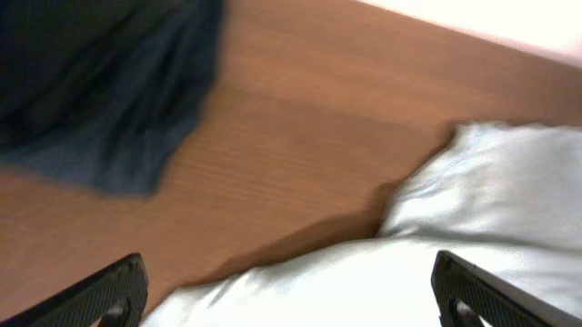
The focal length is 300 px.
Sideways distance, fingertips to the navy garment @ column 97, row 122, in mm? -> left 138 mm
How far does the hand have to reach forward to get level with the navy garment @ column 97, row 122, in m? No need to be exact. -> 0.13 m
